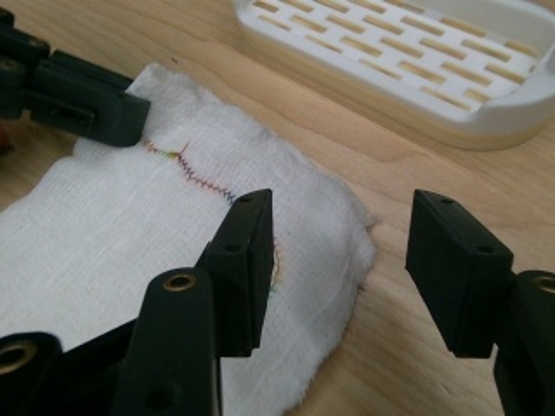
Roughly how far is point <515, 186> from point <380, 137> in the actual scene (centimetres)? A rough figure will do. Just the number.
6
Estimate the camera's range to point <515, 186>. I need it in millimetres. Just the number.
135
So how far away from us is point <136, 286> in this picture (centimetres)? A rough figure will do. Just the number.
14
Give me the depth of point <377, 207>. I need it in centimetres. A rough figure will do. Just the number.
14
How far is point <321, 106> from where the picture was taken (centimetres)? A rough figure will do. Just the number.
17
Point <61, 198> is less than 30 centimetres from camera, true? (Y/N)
Y
